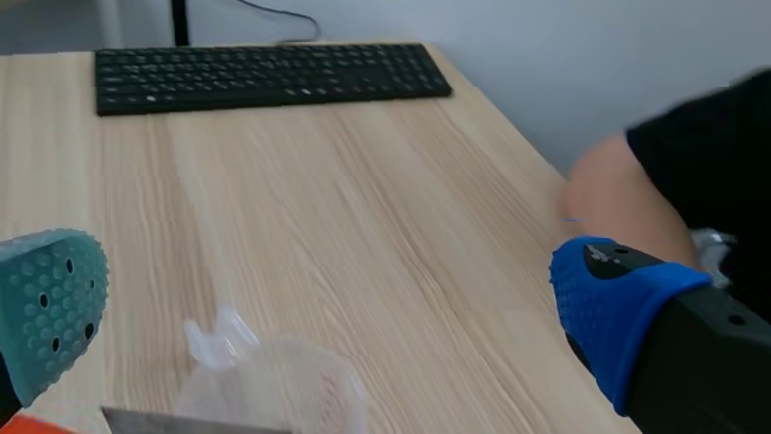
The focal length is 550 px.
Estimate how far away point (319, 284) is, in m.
0.45
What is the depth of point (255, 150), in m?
0.56
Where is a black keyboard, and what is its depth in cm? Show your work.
Pixel: (272, 74)
Edges: (95, 83), (439, 72)
Apparent size = sqrt((439 - 95)**2 + (83 - 72)**2) = 344 px
Physical size ~ 40.8 cm
Depth = focal length * physical size / apparent size = 550 * 40.8 / 344 = 65.2 cm
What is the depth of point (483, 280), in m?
0.48
